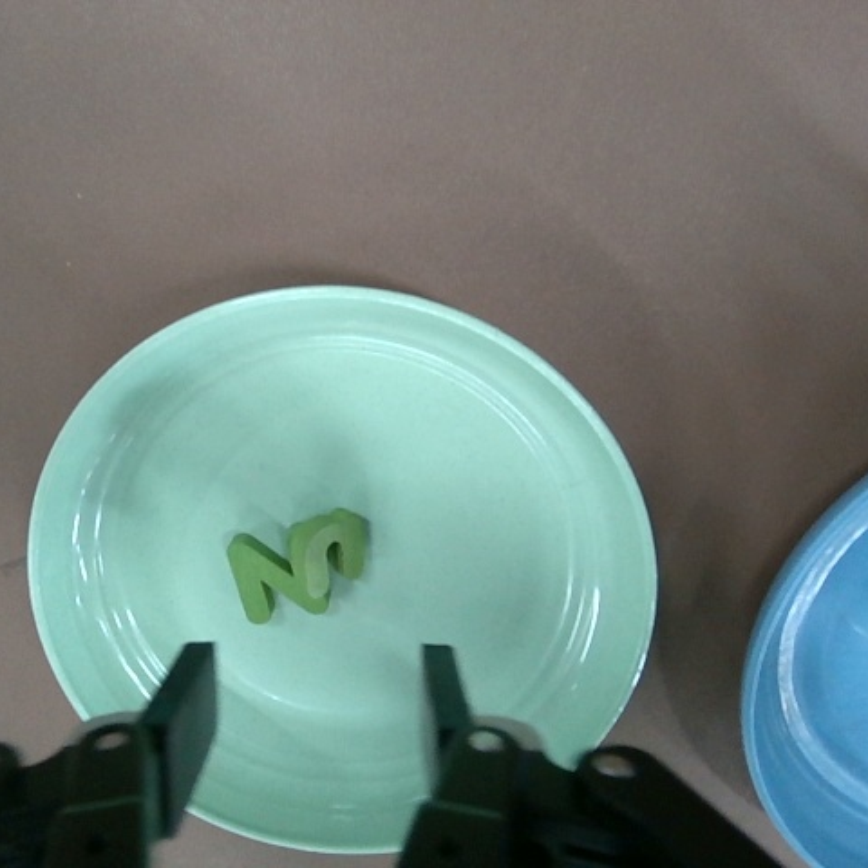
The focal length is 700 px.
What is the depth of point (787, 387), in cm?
21.8
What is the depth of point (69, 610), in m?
0.235
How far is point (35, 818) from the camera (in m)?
0.105
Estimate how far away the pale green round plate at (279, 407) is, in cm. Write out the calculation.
Physical span ≈ 19.5 cm
Edge pixels: (67, 692), (608, 430)
Span in the image = √((608 − 67)² + (692 − 430)²) = 601 px
Distance from the camera = focal length × physical span ÷ span in the image = 700 × 19.5 ÷ 601 = 22.7 cm
